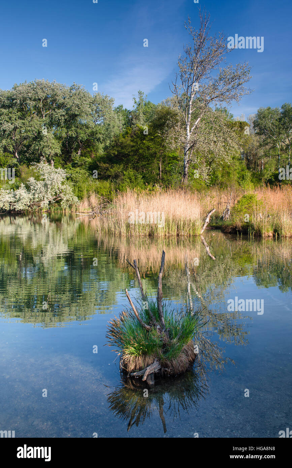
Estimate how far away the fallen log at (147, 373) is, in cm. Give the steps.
Endpoints: (131, 376), (158, 360)
Actual size ≈ 32.2 cm
Size in pixels = √((158 − 131)² + (376 − 360)²) = 31 px
Focal length ≈ 330 px
Depth = focal length × actual size ÷ size in pixels = 330 × 32.2 ÷ 31 = 342.8 cm
